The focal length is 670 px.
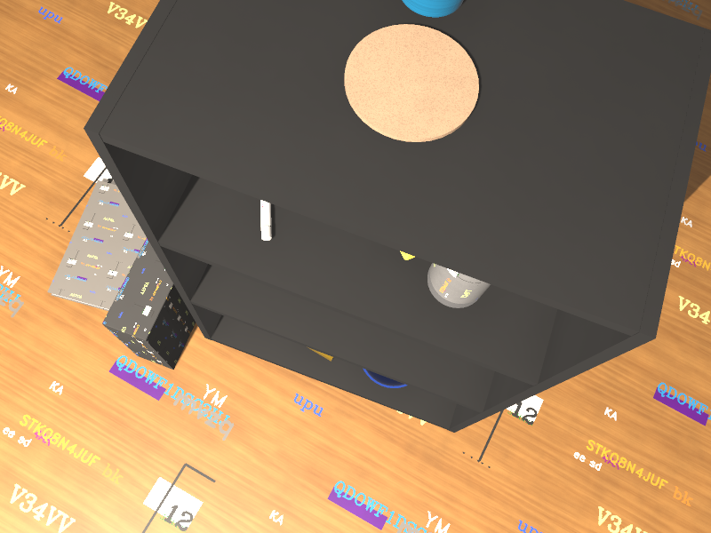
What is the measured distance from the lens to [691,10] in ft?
4.36

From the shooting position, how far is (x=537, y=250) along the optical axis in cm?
45.3

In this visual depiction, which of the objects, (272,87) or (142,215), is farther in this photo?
(142,215)

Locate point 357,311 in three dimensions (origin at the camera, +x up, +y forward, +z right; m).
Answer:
(-0.043, 0.637, 0.002)

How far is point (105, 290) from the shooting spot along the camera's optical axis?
3.375ft

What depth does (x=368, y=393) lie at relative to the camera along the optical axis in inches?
39.85

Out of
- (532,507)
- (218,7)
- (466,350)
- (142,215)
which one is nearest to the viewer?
(218,7)

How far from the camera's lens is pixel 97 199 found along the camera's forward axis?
3.538ft

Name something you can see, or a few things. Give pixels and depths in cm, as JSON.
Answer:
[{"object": "coaster", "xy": [411, 83], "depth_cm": 48.6}, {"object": "box", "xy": [150, 312], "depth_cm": 84.2}, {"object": "book", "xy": [99, 250], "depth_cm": 105.0}]

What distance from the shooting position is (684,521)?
3.266 ft

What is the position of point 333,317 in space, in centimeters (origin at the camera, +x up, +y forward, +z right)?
(-6.4, 84.1, -2.7)

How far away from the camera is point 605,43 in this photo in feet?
1.69

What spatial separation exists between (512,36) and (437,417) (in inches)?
25.21

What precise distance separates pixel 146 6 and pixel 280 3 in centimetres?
84.5

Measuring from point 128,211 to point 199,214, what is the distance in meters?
0.47

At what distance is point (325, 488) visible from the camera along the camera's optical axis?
972 mm

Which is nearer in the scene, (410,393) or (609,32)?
(609,32)

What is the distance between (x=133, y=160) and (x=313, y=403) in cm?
57.7
